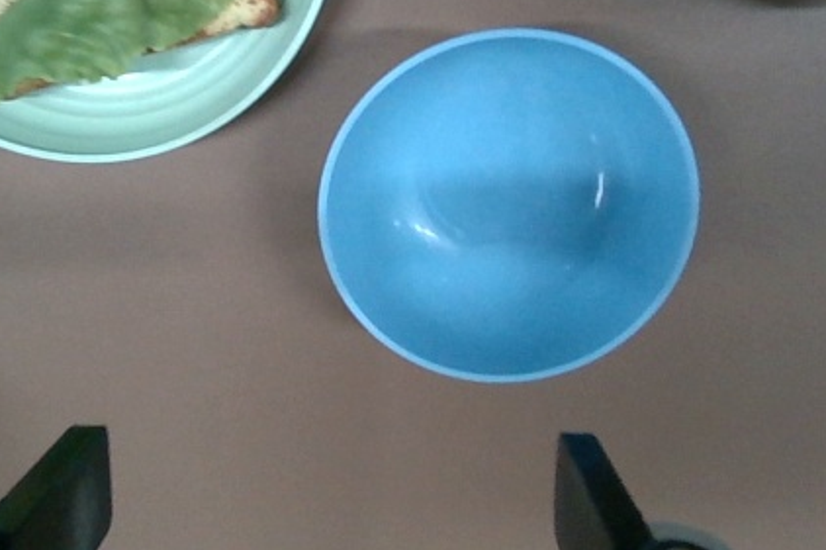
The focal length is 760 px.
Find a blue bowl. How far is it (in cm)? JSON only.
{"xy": [507, 188], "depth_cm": 32.2}
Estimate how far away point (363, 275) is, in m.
0.296
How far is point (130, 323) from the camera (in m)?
0.350
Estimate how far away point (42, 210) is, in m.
0.334
